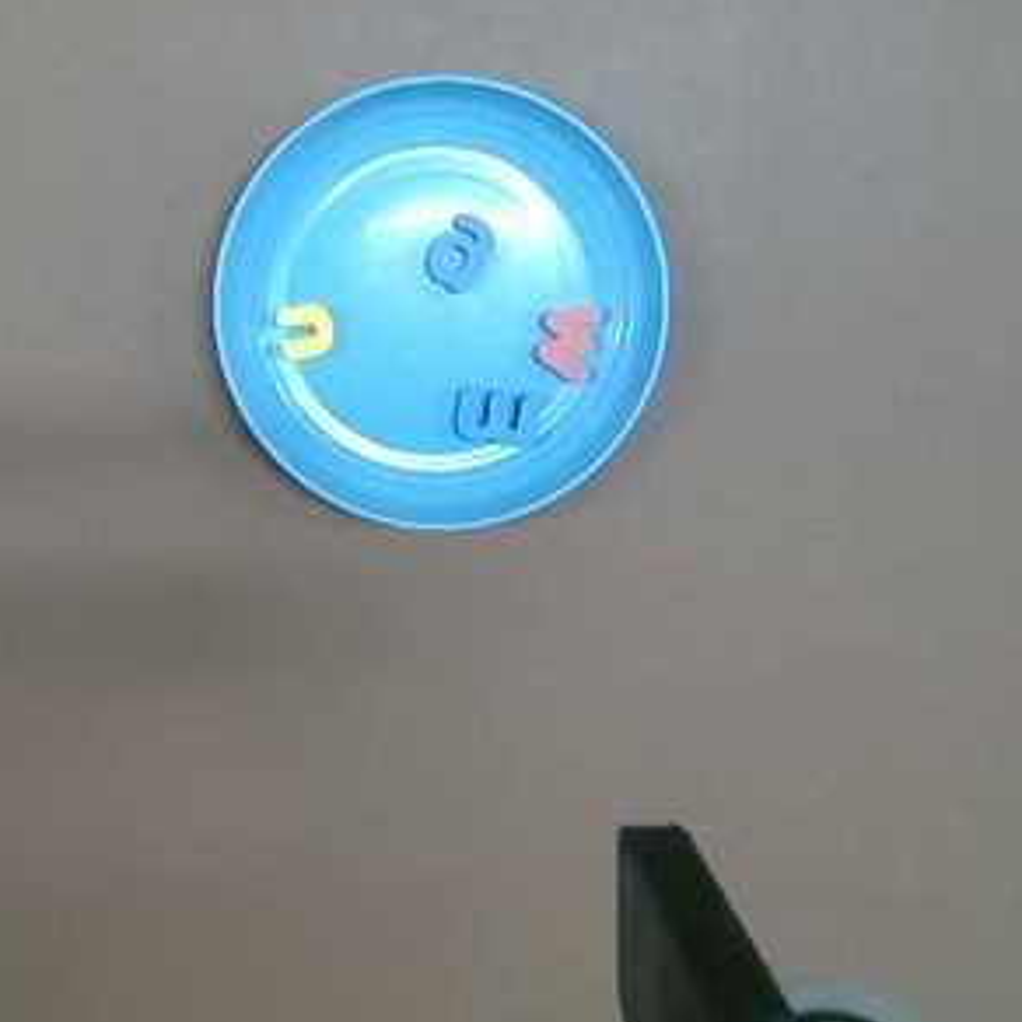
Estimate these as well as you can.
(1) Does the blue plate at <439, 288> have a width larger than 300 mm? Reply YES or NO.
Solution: NO
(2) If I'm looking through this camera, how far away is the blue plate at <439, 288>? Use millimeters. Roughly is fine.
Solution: approximately 604 mm
